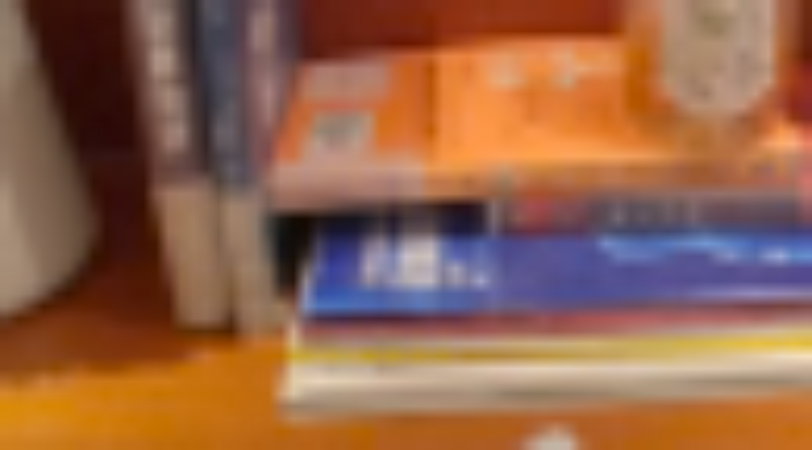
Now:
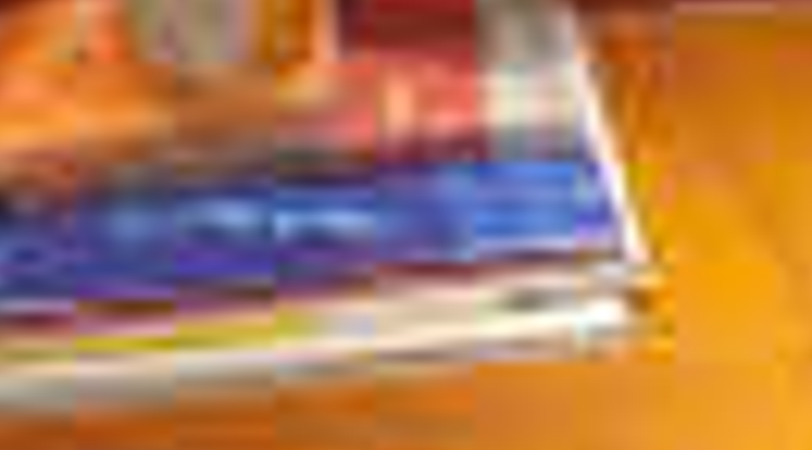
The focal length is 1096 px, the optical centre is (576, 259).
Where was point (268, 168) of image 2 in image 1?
[747, 209]
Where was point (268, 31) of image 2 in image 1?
[773, 88]
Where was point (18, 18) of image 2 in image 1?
[421, 61]
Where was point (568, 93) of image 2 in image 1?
out of view
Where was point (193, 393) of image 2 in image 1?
[715, 393]
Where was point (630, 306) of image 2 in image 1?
out of view
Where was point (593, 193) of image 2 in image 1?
out of view
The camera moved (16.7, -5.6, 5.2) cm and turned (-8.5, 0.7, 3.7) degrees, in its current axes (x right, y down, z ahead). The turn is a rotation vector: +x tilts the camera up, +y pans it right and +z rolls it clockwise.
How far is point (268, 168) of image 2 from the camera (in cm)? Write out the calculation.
Match in image 1: (747, 209)
Lens distortion: too large to triangulate
Depth ~ 37.2 cm
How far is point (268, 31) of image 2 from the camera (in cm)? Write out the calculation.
Match in image 1: (773, 88)
Lens distortion: too large to triangulate
Depth ~ 34.9 cm
